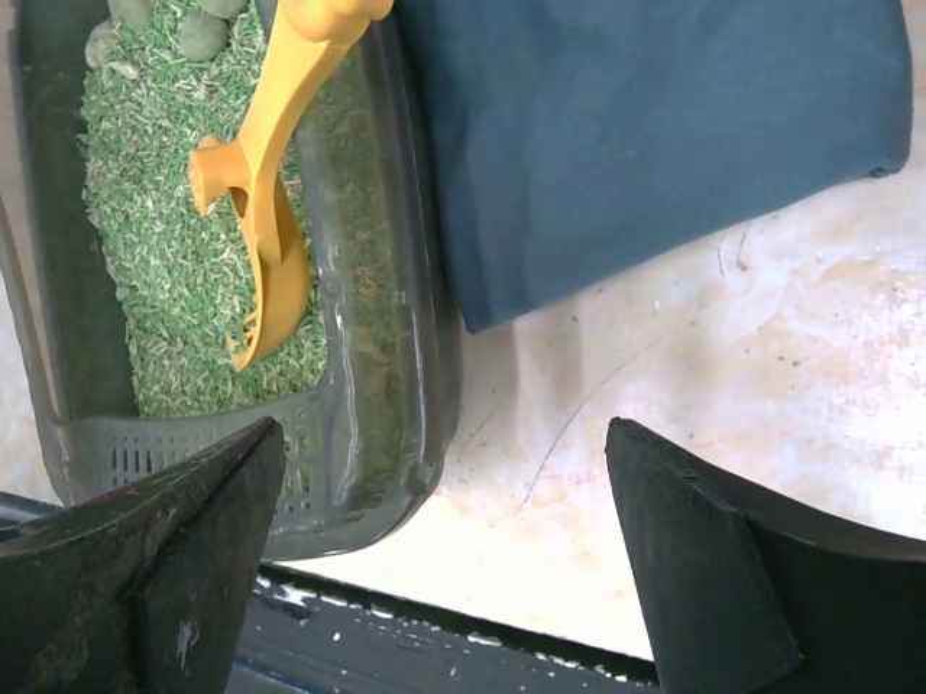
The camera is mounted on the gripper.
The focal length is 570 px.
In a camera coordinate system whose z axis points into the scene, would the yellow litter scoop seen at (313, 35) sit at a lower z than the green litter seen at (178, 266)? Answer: Yes.
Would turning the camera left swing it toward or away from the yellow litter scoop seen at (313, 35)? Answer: Toward.
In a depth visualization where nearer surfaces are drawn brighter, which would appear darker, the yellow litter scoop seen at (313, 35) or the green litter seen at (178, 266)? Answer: The green litter.
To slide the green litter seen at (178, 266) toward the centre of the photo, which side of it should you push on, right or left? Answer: Left.
